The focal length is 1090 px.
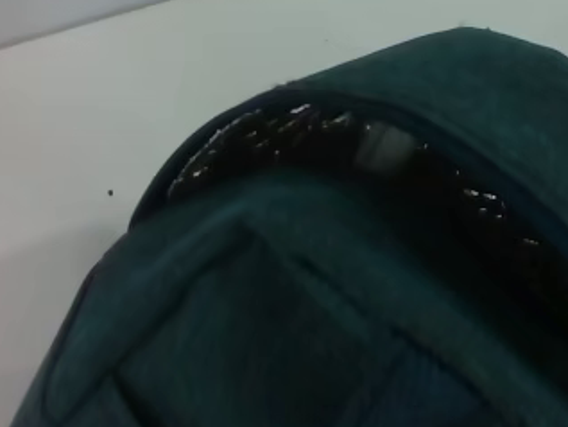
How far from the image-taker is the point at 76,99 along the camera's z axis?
39.3cm

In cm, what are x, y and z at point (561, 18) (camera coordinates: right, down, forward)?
(13.2, -9.2, 50.7)

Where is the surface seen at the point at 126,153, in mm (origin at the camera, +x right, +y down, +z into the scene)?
(-55, -21, 388)

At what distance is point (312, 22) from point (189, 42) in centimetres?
5.7

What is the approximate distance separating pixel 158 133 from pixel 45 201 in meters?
0.050

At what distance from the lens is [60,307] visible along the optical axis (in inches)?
13.78

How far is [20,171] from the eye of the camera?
371 mm

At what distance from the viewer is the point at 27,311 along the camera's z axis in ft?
1.134

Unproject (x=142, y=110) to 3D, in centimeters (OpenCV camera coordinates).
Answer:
(-5.1, -3.8, 40.0)

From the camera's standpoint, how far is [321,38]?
449 mm

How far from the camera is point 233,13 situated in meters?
0.440

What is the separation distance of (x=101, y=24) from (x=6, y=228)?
0.096m

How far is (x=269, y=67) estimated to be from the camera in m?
0.431

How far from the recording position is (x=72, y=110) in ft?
1.281

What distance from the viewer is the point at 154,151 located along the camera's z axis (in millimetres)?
392
